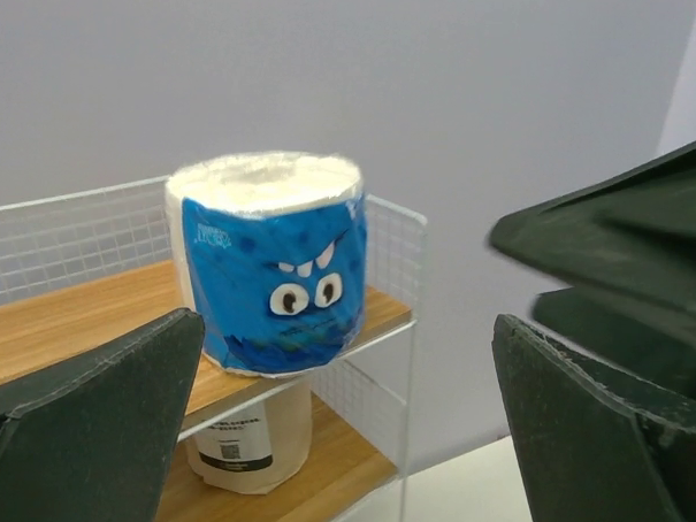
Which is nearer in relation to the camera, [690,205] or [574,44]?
[690,205]

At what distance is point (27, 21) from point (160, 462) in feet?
1.109

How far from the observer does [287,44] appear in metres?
0.407

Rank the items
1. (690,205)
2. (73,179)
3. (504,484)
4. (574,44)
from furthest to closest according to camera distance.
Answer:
(504,484) → (574,44) → (73,179) → (690,205)

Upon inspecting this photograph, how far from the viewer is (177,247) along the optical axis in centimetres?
26.9

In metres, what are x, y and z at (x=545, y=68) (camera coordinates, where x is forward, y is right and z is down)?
(0.524, 0.211, -0.205)

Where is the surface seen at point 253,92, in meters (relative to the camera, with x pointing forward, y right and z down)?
(0.412, -0.077, -0.138)

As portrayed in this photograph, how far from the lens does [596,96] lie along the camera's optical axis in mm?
572

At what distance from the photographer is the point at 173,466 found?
0.428 m

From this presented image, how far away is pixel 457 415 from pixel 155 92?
1.878 ft

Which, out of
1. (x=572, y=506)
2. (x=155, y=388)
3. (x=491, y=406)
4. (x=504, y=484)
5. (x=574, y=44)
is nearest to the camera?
(x=572, y=506)

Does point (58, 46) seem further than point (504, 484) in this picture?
No

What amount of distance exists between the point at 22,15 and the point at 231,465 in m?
0.345

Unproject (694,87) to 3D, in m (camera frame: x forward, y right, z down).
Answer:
(0.597, 0.427, -0.213)

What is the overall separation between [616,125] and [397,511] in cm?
57.3

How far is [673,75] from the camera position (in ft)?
2.004

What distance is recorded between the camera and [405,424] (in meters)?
0.400

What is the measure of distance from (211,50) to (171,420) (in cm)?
33.2

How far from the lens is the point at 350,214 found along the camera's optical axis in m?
0.263

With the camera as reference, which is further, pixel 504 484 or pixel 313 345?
pixel 504 484

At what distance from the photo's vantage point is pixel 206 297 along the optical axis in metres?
0.263

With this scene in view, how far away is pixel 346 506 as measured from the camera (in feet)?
1.292

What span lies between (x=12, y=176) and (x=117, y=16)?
13.7 cm
